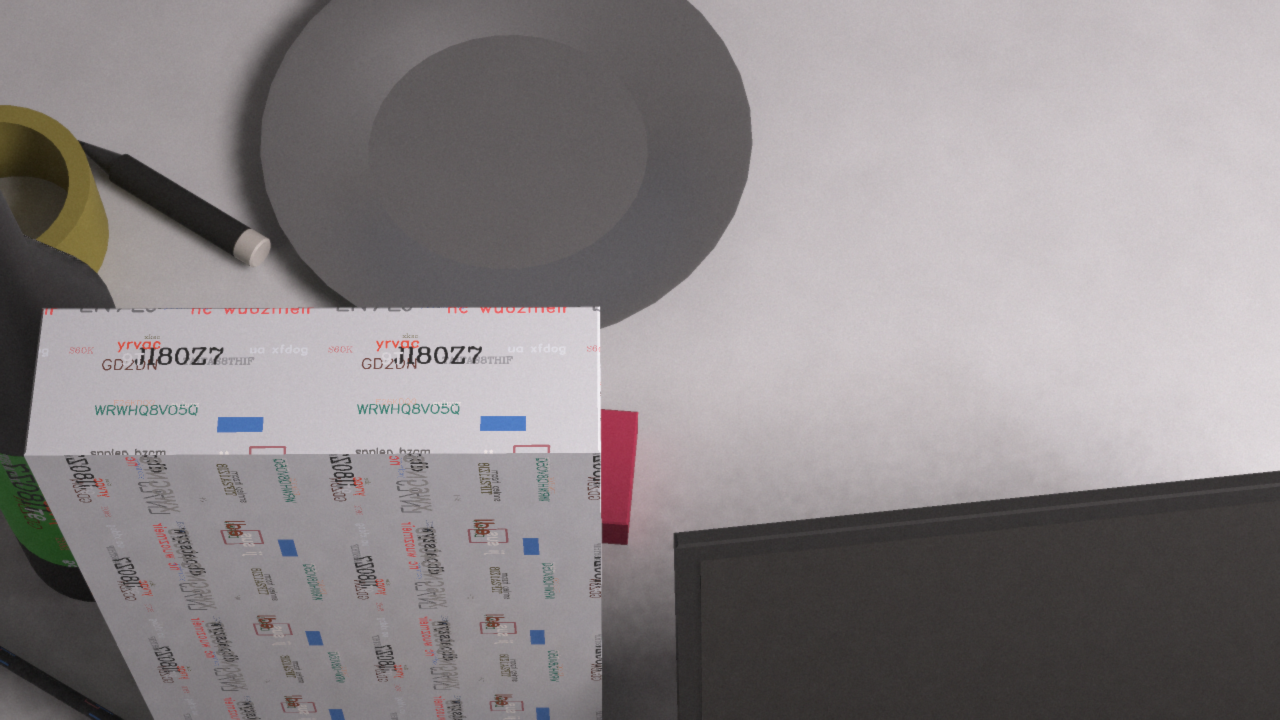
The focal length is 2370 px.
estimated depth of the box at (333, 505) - 80 cm
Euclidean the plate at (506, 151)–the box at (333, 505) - 41 cm
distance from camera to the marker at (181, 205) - 115 cm
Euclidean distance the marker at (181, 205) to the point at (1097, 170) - 46 cm
